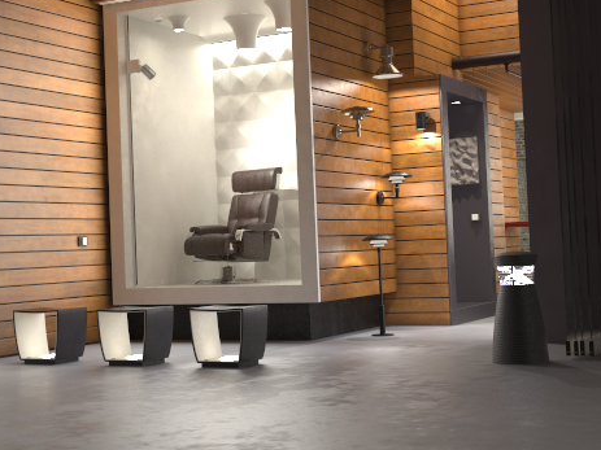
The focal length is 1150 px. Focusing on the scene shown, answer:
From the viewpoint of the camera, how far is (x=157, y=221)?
10.6 m

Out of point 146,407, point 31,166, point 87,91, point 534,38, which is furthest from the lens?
point 87,91

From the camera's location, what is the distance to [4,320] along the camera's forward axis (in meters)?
8.92

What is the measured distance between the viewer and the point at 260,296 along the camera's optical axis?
9.48 metres

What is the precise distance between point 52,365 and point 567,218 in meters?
3.70

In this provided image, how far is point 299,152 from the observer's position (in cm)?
933

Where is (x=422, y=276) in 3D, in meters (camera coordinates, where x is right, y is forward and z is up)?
(1.12, 10.70, -0.48)

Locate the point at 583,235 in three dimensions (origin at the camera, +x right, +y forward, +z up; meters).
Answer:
(1.81, 7.47, -0.06)

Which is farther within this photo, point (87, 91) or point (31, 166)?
point (87, 91)

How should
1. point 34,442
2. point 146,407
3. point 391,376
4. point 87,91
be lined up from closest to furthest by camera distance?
1. point 34,442
2. point 146,407
3. point 391,376
4. point 87,91

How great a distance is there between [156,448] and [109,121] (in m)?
5.99

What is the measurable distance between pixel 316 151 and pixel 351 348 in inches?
66.2

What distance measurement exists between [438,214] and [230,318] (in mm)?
2212

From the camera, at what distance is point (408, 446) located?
4.41 meters

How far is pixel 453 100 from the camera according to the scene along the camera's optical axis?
37.7 feet

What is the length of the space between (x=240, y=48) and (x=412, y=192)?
207 centimetres

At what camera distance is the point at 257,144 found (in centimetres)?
1140

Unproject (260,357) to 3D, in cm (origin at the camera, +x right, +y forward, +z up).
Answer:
(-27, 773, -89)

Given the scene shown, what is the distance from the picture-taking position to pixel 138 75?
10.4 m

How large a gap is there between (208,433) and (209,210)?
667 centimetres

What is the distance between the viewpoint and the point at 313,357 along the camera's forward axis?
8072 millimetres

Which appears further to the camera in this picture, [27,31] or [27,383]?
[27,31]

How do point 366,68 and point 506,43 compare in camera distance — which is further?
point 506,43
